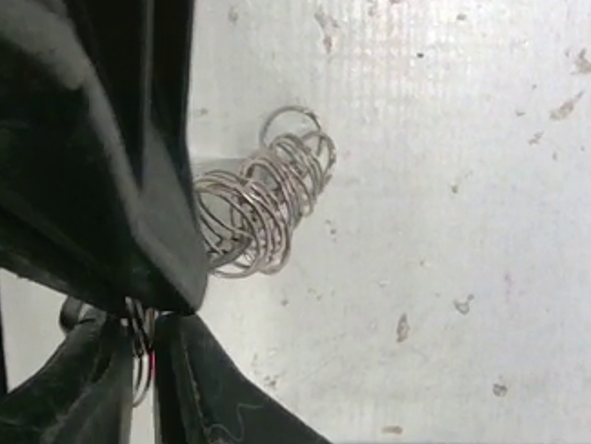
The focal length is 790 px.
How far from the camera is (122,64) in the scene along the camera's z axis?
0.100 metres

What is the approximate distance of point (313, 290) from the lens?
307 mm

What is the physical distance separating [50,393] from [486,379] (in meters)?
0.252

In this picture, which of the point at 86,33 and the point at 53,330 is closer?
the point at 86,33

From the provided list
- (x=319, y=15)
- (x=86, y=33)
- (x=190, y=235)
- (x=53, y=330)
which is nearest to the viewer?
(x=86, y=33)

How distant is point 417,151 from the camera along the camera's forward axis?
29.7 cm

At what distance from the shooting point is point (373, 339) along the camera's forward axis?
0.313 metres

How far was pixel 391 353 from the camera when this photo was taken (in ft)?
1.032

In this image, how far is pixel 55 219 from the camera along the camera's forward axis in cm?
8.7

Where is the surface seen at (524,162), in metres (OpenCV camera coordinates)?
(0.080, -0.021, 0.301)

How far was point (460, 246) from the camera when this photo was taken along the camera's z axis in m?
0.306

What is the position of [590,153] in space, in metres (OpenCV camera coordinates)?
(0.102, -0.024, 0.301)

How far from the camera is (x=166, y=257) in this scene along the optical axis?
0.111 meters

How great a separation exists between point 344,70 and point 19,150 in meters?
0.227

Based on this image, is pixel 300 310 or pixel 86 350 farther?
pixel 300 310

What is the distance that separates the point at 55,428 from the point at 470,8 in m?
0.241

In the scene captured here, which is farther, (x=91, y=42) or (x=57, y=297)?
(x=57, y=297)

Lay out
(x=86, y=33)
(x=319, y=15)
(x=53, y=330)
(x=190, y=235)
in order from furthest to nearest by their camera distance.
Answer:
1. (x=53, y=330)
2. (x=319, y=15)
3. (x=190, y=235)
4. (x=86, y=33)

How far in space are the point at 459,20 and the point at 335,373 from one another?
13.8 centimetres

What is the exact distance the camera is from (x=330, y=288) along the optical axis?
1.008 feet

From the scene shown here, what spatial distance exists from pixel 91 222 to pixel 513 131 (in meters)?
0.232

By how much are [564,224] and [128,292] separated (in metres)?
0.225

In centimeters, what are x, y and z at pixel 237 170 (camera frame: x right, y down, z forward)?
(-2.2, -1.9, 29.4)
